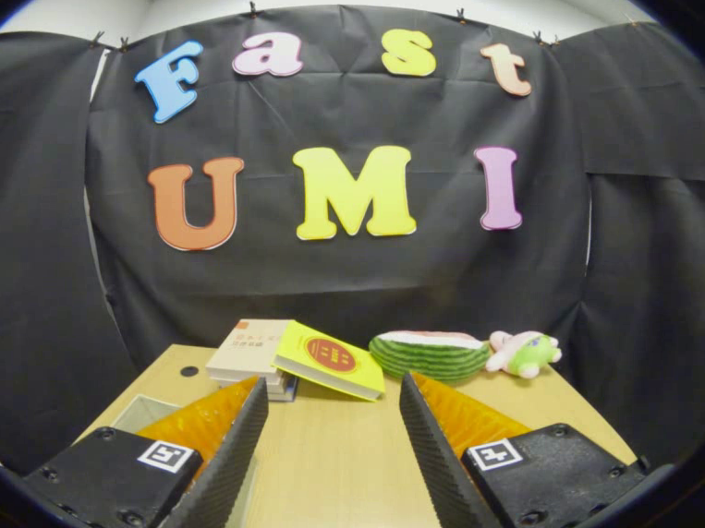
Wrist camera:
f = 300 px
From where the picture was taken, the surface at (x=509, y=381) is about 61 centimetres away.
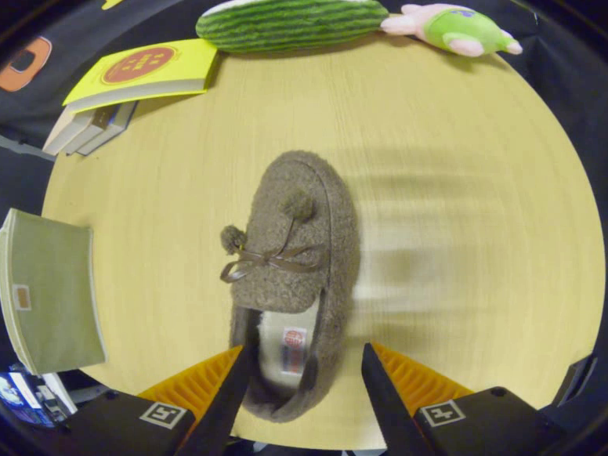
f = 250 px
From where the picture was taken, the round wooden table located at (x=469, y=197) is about 19 centimetres away.
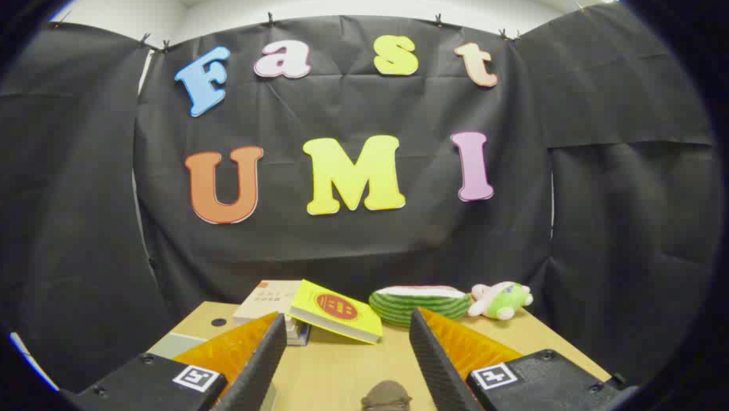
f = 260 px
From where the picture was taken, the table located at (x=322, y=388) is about 41 centimetres away.
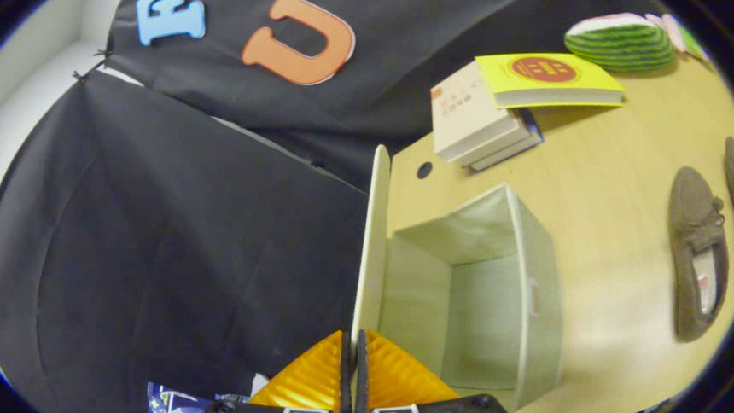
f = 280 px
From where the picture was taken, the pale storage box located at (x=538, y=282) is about 22 centimetres away.
